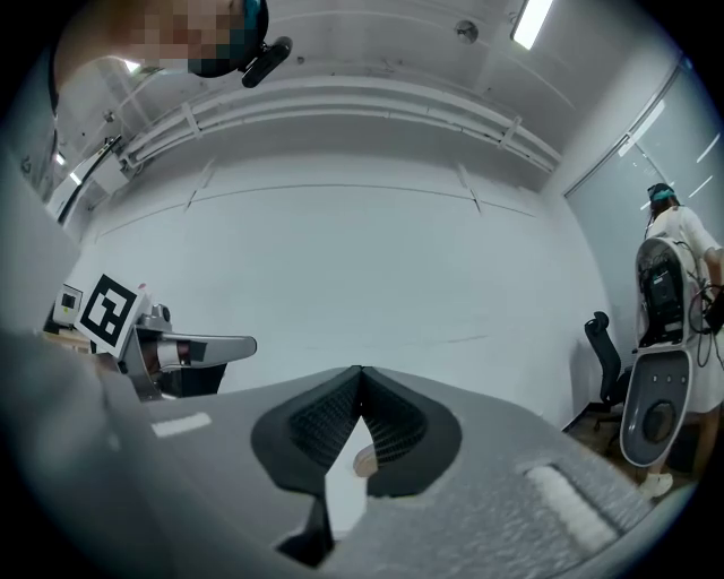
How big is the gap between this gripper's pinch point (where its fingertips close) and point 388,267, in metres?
0.848

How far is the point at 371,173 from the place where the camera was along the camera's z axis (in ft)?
3.845

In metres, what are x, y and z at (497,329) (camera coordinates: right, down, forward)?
(0.804, 0.254, 0.850)

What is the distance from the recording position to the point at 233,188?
3.440 feet

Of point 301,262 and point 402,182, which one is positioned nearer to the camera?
point 301,262

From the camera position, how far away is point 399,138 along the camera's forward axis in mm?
1410

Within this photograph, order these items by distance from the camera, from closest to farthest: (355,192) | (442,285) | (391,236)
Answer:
(442,285) < (391,236) < (355,192)

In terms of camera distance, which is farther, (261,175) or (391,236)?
(261,175)

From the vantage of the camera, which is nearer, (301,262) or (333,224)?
(301,262)

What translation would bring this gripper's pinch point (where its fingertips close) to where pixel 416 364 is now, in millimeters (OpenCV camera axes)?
(274, 327, 669)

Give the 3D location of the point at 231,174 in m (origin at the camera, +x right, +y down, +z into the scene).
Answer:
(-1.126, -0.969, 1.102)

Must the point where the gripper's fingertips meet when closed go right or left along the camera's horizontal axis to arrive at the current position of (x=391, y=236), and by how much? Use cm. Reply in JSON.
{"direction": "right", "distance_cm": 18.4}

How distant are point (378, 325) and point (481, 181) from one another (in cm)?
165.8

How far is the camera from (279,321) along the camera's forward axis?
31.43 inches

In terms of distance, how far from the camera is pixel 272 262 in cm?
88.6

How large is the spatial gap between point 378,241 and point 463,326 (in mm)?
677

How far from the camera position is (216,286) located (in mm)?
820

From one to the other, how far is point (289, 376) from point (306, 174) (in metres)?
1.327

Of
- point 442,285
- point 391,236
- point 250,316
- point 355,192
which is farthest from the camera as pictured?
point 355,192

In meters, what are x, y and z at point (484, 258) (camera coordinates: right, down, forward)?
(0.819, -0.192, 0.996)

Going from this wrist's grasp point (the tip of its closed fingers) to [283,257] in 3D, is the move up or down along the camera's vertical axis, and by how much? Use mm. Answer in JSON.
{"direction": "up", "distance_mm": 220}

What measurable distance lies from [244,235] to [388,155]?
1331mm

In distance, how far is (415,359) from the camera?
2.573 feet

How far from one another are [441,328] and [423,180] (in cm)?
113.3

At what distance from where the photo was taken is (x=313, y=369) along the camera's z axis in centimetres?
74.1

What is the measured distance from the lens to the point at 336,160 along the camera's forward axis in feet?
3.961

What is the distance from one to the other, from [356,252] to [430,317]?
0.528 meters
